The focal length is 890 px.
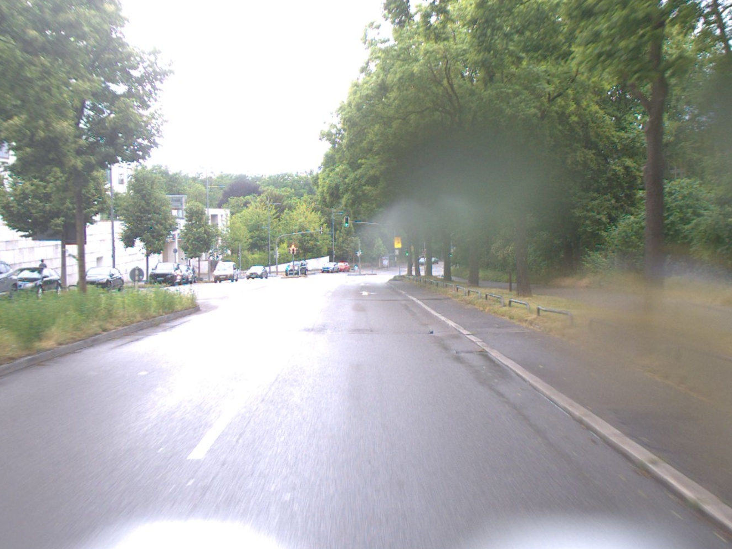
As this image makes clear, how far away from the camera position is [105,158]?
18.1 m

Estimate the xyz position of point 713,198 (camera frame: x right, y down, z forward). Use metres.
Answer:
(9.35, -1.95, 24.01)

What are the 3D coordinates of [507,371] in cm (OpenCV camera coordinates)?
(191, 124, 1209)

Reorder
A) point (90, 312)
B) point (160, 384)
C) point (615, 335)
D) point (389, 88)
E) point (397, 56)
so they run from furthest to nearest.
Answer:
point (389, 88) > point (397, 56) > point (90, 312) > point (615, 335) > point (160, 384)

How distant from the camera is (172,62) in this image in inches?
777

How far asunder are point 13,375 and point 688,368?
27.4 ft

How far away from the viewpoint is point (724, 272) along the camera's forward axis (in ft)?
81.8

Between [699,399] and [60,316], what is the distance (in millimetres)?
11372

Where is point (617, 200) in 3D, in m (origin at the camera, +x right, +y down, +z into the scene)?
(11.06, -3.11, 39.17)

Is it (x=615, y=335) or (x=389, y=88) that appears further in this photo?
(x=389, y=88)

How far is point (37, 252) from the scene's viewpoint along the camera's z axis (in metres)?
60.2

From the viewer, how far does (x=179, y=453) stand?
6994mm

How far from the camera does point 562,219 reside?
40420 mm

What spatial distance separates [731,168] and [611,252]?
1602 cm

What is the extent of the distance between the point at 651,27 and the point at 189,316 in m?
16.7

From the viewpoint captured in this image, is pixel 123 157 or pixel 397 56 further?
pixel 397 56

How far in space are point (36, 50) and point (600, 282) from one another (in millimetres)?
27818

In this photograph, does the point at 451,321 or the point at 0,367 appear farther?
the point at 451,321

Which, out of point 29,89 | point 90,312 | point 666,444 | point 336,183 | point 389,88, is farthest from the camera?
point 336,183

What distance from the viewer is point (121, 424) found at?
323 inches

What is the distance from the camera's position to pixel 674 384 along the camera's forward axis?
1006 centimetres

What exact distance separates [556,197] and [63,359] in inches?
1139

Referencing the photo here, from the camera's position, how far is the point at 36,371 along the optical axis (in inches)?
477
